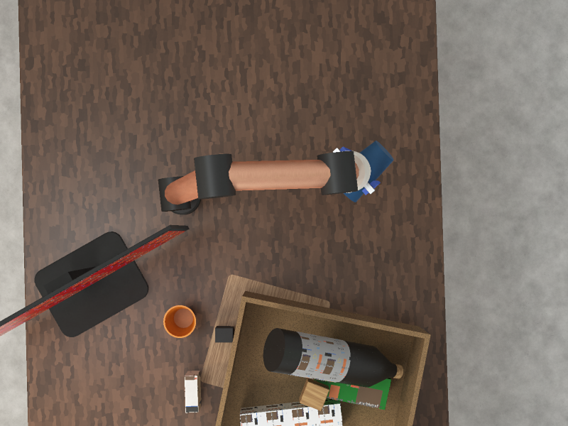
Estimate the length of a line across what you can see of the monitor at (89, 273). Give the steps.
Actual size ~ 16.9 cm
Endpoints: (76, 249), (113, 315)
Size in pixels = sqrt((113 - 76)**2 + (315 - 249)**2) = 76 px
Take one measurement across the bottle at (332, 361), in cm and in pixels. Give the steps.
Actual size ~ 8.4 cm
Endpoints: (329, 381), (337, 339)
Size in pixels = sqrt((337 - 329)**2 + (381 - 339)**2) = 43 px
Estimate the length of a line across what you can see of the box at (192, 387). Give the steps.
Actual size ~ 8.8 cm
Endpoints: (192, 370), (193, 411)
Size in pixels = sqrt((193 - 192)**2 + (411 - 370)**2) = 41 px
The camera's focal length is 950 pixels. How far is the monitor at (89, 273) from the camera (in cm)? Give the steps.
Depth = focal length * actual size / size in pixels = 950 * 16.9 / 76 = 211.2 cm
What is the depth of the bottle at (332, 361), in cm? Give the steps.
Depth = focal length * actual size / size in pixels = 950 * 8.4 / 43 = 185.6 cm
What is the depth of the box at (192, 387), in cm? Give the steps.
Depth = focal length * actual size / size in pixels = 950 * 8.8 / 41 = 203.9 cm
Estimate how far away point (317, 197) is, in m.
2.139
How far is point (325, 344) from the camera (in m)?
1.911
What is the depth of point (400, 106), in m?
2.143
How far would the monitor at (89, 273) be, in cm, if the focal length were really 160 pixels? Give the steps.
Depth = focal length * actual size / size in pixels = 160 * 16.9 / 76 = 35.6 cm
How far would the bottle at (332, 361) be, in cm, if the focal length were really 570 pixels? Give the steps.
Depth = focal length * actual size / size in pixels = 570 * 8.4 / 43 = 111.3 cm
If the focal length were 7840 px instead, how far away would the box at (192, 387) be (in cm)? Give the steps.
Depth = focal length * actual size / size in pixels = 7840 * 8.8 / 41 = 1682.7 cm
